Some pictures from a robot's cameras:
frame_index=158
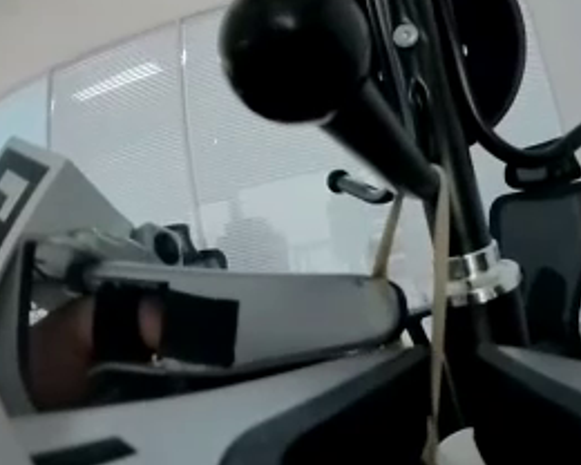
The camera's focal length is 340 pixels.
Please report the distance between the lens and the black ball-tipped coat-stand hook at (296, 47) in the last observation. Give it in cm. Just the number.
4

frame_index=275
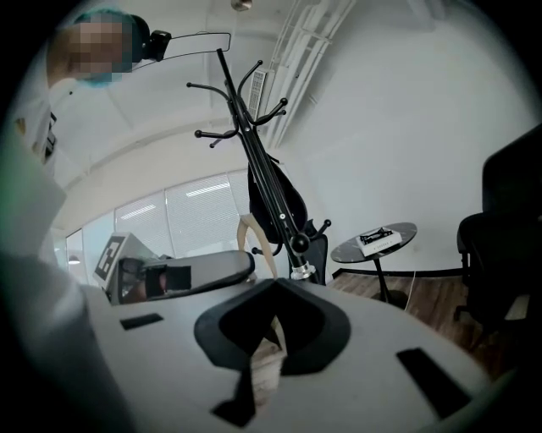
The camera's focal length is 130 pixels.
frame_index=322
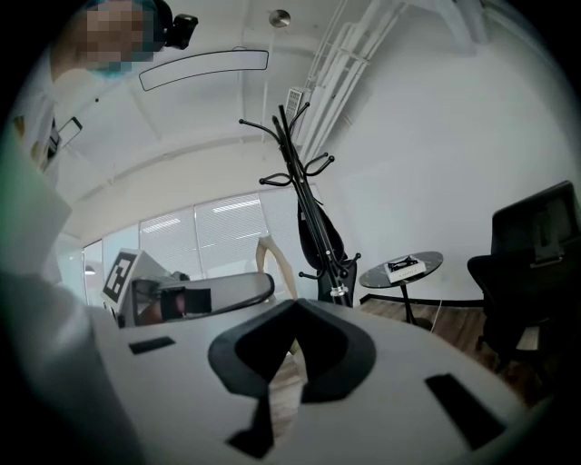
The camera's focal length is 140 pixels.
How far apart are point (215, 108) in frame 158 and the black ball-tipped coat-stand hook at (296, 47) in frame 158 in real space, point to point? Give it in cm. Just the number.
205

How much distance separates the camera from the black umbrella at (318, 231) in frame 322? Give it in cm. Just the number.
40

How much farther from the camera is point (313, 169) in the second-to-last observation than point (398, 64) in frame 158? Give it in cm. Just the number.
191

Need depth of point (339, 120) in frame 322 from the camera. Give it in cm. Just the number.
179

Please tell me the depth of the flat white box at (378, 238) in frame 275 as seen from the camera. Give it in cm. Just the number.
69

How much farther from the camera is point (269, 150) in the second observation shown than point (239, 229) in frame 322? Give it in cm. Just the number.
37

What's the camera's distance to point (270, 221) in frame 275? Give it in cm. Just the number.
29

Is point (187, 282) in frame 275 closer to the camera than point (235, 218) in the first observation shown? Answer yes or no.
yes

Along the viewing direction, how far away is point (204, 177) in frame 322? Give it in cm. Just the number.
202

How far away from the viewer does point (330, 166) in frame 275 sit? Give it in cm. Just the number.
172

